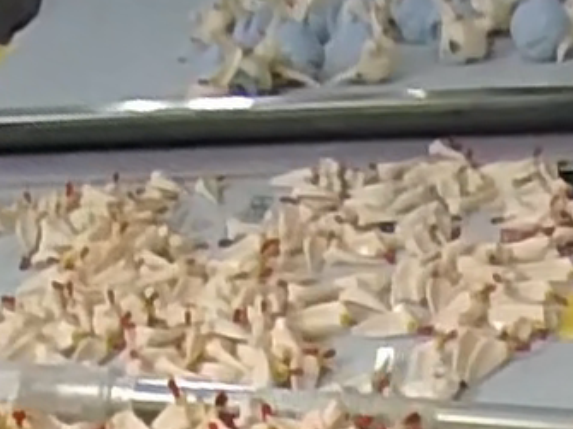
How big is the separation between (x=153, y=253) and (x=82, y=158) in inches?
4.20

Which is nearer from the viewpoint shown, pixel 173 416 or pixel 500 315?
pixel 173 416

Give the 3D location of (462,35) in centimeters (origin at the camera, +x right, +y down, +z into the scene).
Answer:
(6.9, -7.1, 44.5)

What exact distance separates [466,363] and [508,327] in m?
0.02

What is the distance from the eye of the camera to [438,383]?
0.810 feet

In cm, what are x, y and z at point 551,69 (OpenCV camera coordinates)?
(10.5, -5.7, 44.5)

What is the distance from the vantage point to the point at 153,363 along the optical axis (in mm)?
270

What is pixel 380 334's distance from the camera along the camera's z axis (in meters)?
0.28

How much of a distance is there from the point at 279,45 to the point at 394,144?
7.7 cm

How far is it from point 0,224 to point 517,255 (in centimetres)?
16.4

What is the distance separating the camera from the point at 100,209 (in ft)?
1.17

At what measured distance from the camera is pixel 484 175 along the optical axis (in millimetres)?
353

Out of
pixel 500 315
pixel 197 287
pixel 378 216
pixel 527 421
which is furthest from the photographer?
pixel 378 216

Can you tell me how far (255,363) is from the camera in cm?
26.2

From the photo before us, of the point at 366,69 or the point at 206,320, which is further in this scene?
the point at 366,69

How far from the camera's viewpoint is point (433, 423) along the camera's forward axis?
23.3 centimetres

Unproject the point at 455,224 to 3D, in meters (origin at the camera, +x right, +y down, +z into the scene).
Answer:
(0.049, 0.003, 0.326)

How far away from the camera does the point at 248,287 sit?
29.4 centimetres

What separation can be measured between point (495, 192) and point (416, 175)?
0.094ft

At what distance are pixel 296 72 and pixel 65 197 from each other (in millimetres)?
122

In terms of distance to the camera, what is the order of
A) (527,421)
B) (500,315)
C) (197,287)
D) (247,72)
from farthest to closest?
1. (247,72)
2. (197,287)
3. (500,315)
4. (527,421)

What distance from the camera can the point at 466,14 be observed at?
1.475 ft
